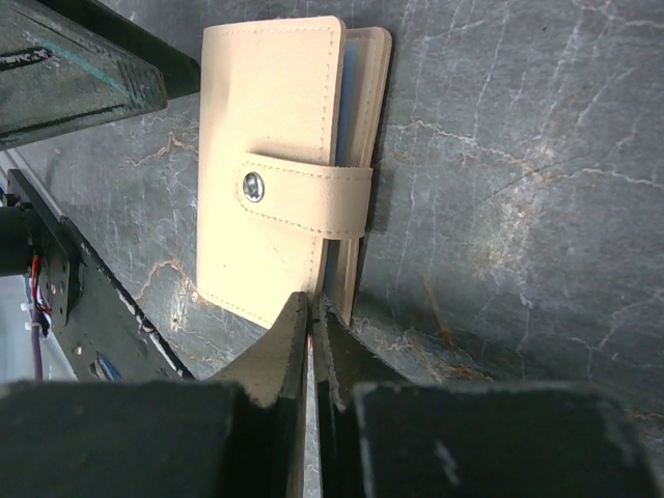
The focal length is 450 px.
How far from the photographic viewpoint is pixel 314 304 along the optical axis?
0.14 metres

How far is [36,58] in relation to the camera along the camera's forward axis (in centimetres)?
13.5

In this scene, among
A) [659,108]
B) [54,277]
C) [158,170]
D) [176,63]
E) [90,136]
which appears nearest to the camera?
[659,108]

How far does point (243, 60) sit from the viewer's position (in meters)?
0.15

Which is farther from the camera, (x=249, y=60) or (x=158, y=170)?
(x=158, y=170)

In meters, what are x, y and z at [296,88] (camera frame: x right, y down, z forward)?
(-0.011, -0.049, 0.136)

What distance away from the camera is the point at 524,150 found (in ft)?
0.36

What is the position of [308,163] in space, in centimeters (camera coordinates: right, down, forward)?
(-0.7, -2.6, 13.5)

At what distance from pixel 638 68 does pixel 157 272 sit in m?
0.23

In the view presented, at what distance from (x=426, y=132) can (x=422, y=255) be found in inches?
1.39

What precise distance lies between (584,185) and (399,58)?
63mm

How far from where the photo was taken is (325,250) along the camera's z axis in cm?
14.2

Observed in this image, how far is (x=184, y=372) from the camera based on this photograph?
24.3 centimetres

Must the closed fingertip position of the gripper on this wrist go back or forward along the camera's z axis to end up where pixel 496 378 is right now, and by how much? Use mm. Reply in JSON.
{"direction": "back", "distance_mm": 29}

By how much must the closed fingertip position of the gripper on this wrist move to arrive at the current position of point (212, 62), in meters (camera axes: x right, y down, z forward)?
(-0.036, -0.084, 0.009)

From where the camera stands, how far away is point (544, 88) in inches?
4.19

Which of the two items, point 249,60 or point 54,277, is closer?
point 249,60

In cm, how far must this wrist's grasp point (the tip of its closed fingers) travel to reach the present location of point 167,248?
12.5

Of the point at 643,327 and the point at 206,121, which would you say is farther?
the point at 206,121

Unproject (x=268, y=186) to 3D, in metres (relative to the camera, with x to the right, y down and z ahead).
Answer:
(-0.021, -0.020, 0.143)

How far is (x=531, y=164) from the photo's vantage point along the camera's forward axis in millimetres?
110

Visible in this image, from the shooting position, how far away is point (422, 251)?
0.436 ft

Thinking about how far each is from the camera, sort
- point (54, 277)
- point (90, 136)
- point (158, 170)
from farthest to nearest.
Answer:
point (54, 277), point (90, 136), point (158, 170)

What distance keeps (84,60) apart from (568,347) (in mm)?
159

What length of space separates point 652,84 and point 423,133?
0.174 ft

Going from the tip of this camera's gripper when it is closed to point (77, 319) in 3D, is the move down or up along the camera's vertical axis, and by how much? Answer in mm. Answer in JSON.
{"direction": "down", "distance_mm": 39}
